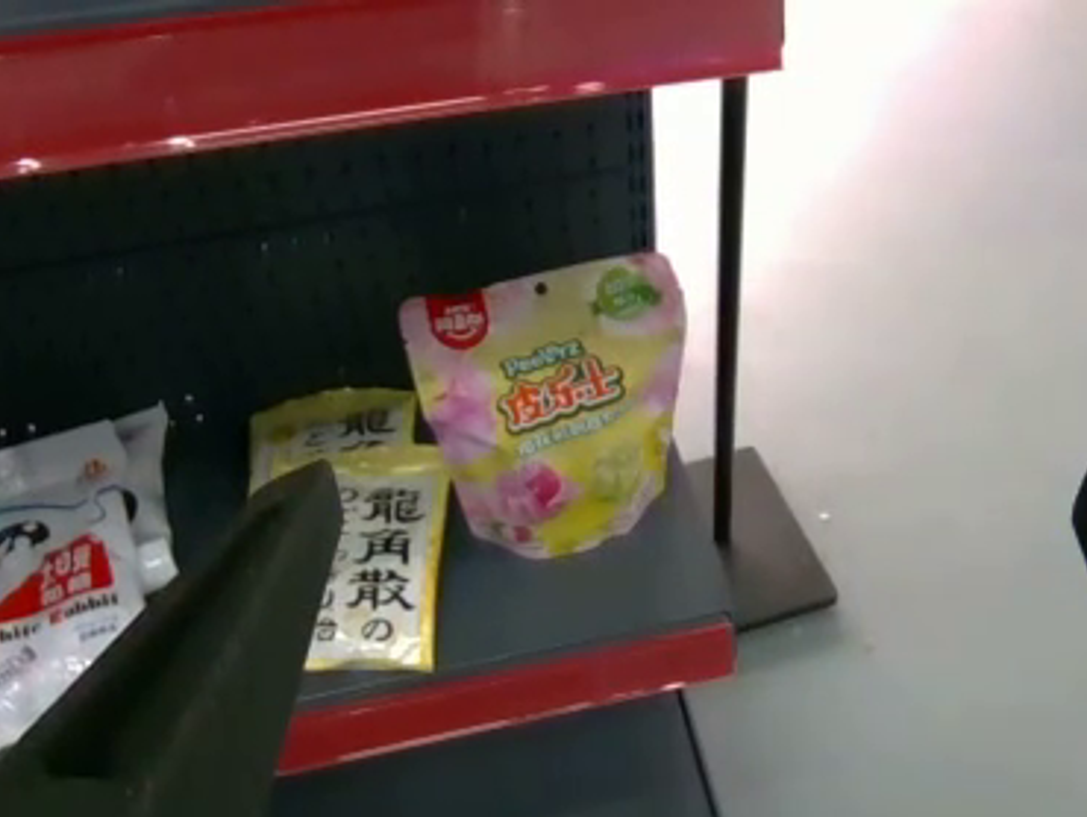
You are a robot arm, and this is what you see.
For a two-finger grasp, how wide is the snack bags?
0.160 m
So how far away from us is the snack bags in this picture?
0.614 m
